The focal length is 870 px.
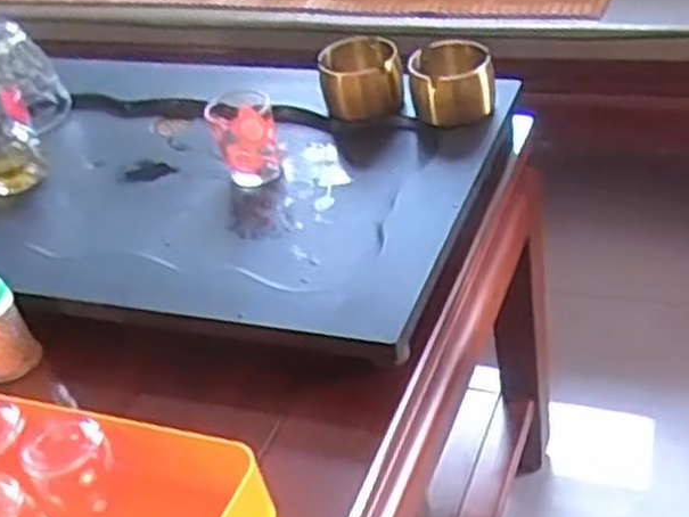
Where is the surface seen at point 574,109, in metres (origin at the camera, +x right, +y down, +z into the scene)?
(0.365, -0.236, 1.368)

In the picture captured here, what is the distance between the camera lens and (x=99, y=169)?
89.3cm

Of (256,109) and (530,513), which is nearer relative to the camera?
(256,109)

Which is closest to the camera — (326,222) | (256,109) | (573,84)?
(326,222)

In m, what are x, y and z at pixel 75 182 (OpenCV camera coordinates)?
(-0.253, -0.071, 0.887)

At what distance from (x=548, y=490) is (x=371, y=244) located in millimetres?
617

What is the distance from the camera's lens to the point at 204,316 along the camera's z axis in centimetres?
66.4

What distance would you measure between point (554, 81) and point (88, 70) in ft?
2.256

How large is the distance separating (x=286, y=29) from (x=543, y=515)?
34.56 inches

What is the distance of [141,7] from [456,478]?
3.388 feet

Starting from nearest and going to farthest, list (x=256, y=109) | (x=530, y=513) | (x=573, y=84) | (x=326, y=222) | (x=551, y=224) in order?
(x=326, y=222)
(x=256, y=109)
(x=530, y=513)
(x=573, y=84)
(x=551, y=224)

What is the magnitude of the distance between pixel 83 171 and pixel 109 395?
0.800 ft

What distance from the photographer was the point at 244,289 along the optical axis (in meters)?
0.677

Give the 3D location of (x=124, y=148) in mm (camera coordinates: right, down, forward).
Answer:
(-213, -107, 907)

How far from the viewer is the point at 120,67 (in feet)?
3.309

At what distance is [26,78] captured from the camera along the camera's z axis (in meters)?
0.934

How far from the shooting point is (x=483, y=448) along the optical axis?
1.067 metres

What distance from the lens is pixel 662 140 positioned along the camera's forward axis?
135.7cm

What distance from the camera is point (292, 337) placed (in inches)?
24.93

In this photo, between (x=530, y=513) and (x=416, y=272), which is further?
(x=530, y=513)

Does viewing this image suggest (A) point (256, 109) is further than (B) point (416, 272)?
Yes

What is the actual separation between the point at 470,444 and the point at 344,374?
0.428 meters

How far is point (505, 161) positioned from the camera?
839mm
